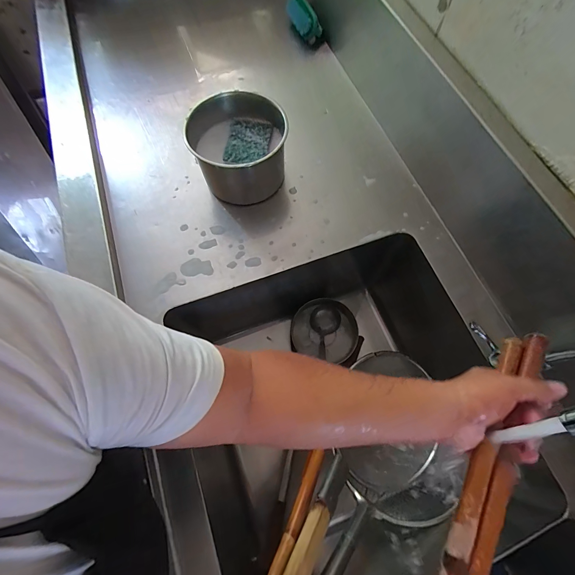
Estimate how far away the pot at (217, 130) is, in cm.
57.2
